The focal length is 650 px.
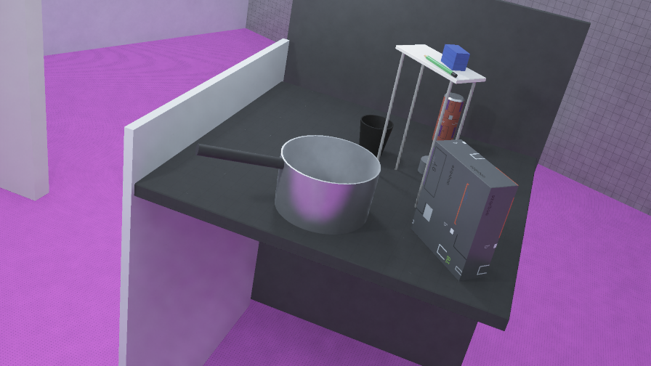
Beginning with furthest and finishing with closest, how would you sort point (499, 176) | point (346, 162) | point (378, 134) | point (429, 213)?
point (378, 134) → point (346, 162) → point (429, 213) → point (499, 176)

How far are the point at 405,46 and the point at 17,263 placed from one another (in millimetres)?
1688

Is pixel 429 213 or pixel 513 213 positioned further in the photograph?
pixel 513 213

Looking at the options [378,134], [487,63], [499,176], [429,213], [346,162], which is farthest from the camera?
[487,63]

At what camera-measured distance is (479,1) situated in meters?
1.673

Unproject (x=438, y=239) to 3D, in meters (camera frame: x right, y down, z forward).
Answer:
(0.216, 0.108, 1.239)

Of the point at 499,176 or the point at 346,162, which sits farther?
the point at 346,162

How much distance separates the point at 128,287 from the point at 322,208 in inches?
19.46

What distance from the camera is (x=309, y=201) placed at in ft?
4.002

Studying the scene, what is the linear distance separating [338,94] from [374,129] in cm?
42.1

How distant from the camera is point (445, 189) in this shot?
47.56 inches

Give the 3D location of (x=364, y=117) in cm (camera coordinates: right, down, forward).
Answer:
(9.4, -16.0, 157.6)

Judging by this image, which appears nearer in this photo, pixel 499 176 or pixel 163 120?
pixel 499 176

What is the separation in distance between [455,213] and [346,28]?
82.2cm

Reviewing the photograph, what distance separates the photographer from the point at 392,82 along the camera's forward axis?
6.046ft

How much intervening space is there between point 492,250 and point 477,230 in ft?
0.241

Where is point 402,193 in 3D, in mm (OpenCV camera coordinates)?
(171, 23, 1445)

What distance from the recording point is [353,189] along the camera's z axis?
1.211 metres

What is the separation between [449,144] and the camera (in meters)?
1.219

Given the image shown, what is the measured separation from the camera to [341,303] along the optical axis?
2237 millimetres

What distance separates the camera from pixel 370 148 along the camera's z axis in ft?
5.110

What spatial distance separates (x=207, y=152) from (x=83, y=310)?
1266mm

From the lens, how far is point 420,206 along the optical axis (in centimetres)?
128.6
